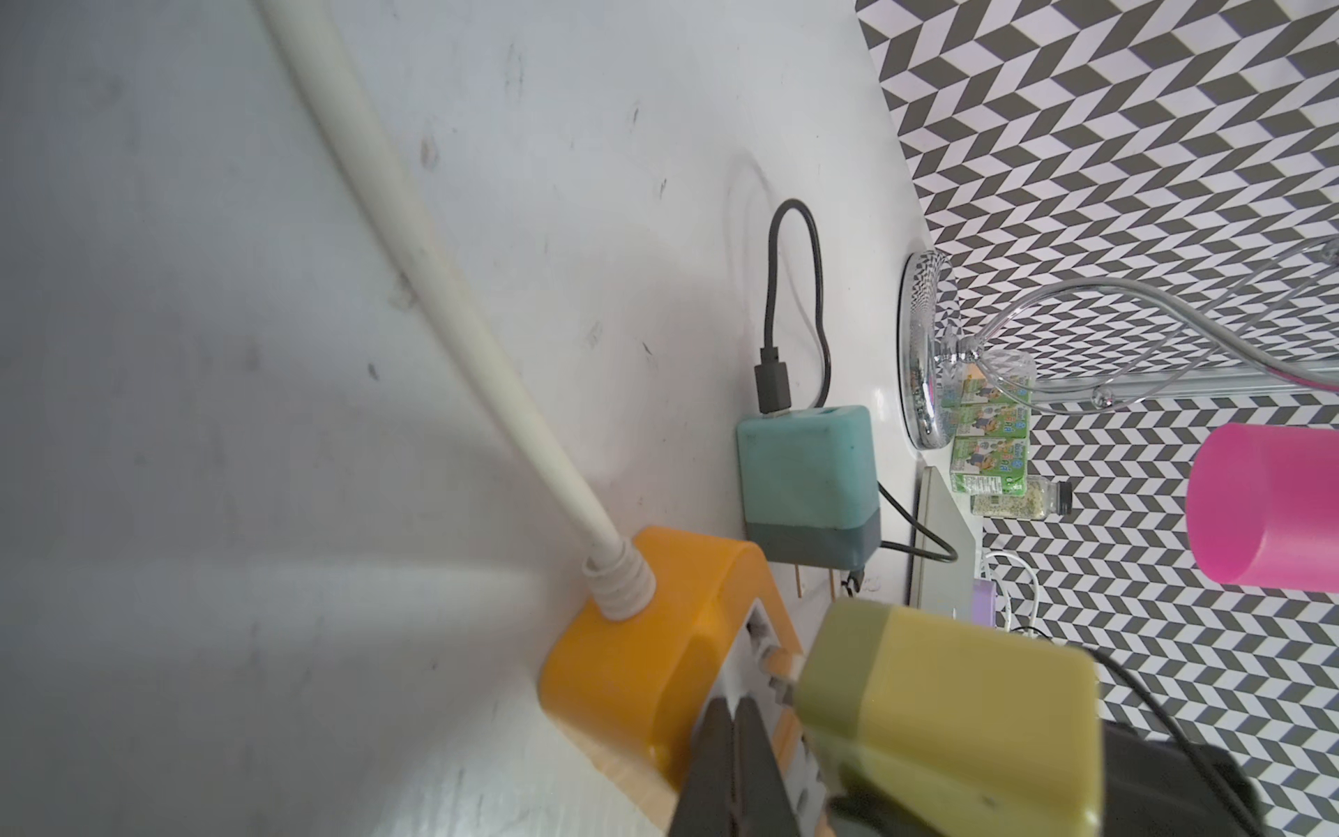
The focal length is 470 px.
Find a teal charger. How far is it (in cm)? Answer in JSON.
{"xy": [806, 451], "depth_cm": 15.5}
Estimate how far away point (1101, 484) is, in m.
0.759
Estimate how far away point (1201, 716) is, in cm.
67.6
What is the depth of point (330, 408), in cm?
6.9
